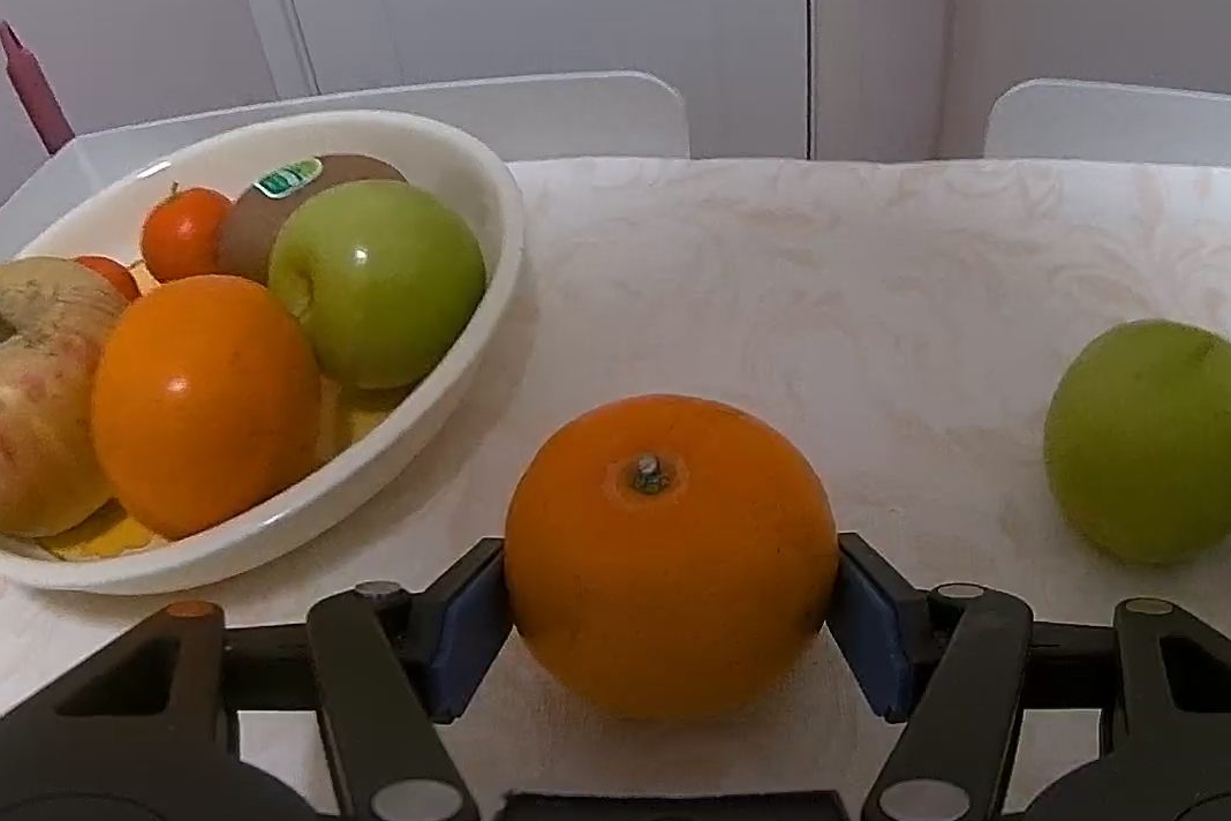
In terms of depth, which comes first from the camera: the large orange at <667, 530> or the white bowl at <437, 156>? The large orange.
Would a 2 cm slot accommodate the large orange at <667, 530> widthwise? No.
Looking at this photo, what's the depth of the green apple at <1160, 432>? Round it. 15 cm.
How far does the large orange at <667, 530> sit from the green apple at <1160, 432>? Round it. 10 cm.
